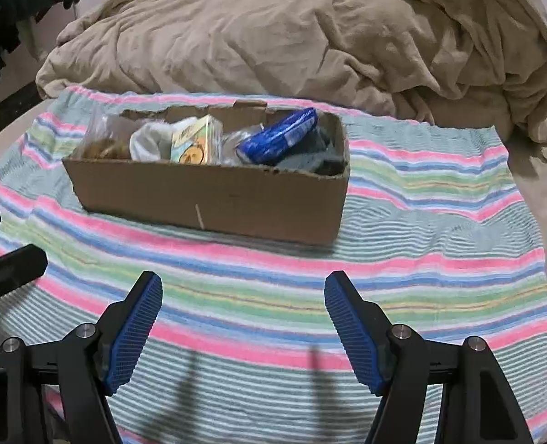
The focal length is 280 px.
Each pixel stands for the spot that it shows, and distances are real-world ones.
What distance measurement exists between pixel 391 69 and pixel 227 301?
1.286 feet

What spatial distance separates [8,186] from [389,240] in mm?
494

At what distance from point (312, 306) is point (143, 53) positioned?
0.537 m

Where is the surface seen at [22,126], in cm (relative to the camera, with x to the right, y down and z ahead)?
(-61.1, -22.4, 45.4)

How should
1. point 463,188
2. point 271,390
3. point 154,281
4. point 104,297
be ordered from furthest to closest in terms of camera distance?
point 463,188
point 104,297
point 271,390
point 154,281

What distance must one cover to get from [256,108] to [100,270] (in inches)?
8.60

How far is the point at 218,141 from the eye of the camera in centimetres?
22.5

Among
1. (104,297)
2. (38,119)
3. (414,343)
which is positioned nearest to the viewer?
(414,343)

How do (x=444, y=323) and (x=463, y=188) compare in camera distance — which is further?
(x=463, y=188)

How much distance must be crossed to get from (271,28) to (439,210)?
0.349m

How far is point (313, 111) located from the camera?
21.9 cm

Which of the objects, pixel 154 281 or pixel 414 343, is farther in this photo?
pixel 154 281

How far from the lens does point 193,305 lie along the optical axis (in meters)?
0.196

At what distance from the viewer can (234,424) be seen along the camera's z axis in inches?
5.70

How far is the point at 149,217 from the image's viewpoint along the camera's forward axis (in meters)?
0.237

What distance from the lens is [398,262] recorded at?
0.220 metres

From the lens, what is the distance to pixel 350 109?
38.5 centimetres

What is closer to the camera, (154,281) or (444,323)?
(154,281)

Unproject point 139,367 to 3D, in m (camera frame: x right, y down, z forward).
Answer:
(-0.089, 0.103, 0.160)

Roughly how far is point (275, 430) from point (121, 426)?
4.09 inches

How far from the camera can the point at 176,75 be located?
1.420 ft

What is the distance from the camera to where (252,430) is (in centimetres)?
14.4

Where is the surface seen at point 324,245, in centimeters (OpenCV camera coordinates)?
(4.4, 2.0, 23.8)
